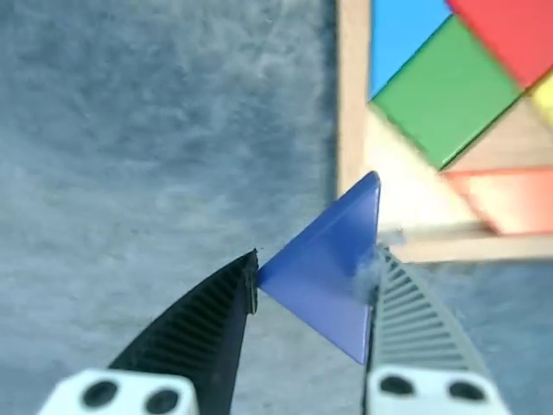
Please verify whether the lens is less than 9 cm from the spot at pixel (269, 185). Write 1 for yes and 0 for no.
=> 0
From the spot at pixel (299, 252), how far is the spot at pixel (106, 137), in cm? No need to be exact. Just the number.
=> 9
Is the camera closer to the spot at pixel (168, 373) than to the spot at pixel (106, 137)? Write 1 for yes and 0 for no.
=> 1
